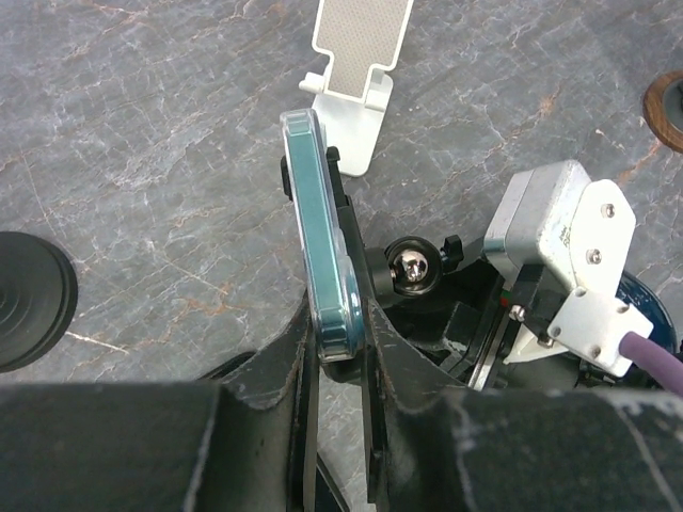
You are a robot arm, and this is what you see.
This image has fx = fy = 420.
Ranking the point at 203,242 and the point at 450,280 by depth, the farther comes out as the point at 203,242.
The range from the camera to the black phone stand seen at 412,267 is 216 mm.
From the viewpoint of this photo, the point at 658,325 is 321 mm away.
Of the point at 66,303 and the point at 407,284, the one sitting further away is the point at 66,303.
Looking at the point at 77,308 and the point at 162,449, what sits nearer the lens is the point at 162,449.
